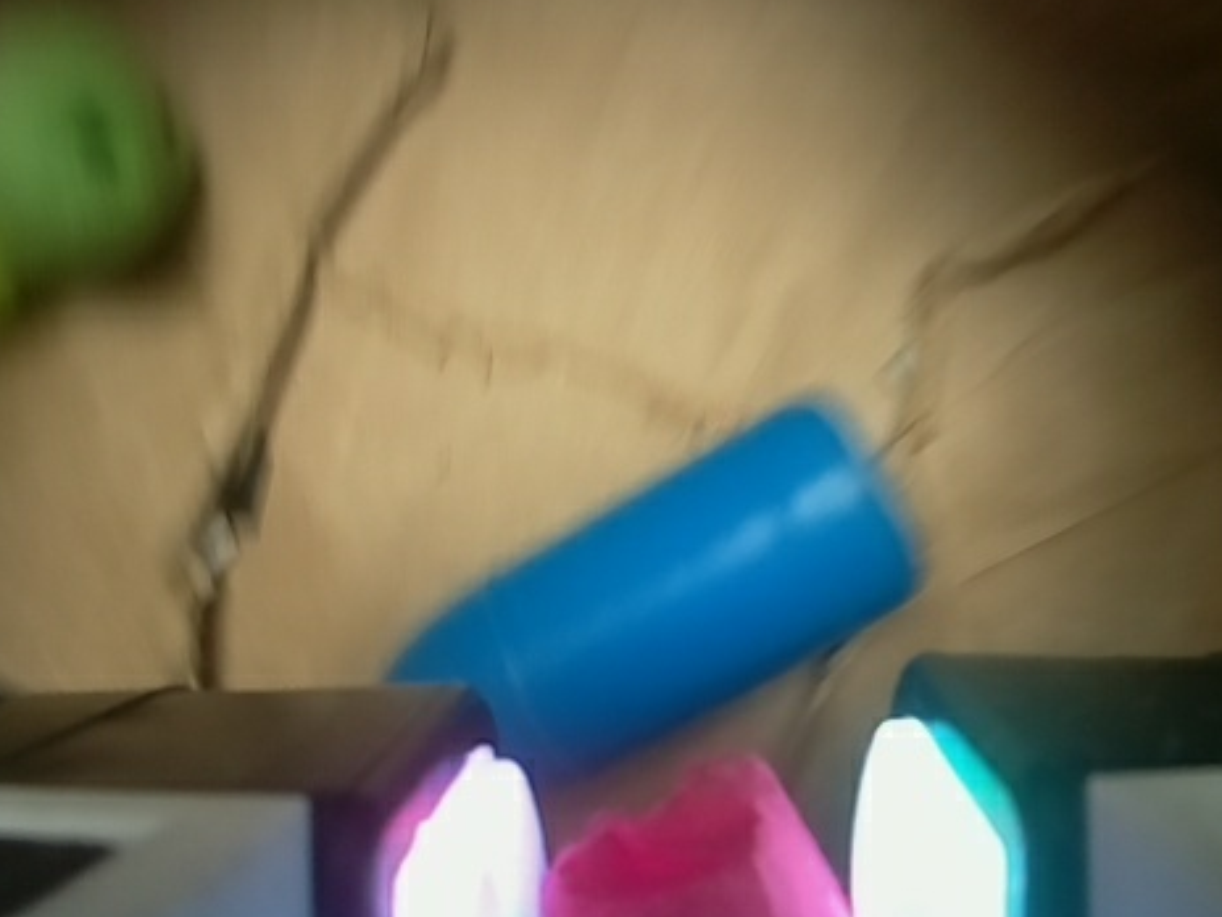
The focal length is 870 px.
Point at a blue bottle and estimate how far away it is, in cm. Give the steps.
Position in the image: (667, 581)
Edge pixels: (602, 516), (715, 709)
Size in pixels = √((715 - 602)² + (709 - 516)²) = 224 px
Actual size ≈ 3.2 cm
Depth = focal length × actual size / size in pixels = 870 × 3.2 / 224 = 12.4 cm
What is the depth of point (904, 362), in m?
0.146
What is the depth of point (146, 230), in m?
0.128
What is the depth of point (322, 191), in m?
0.147
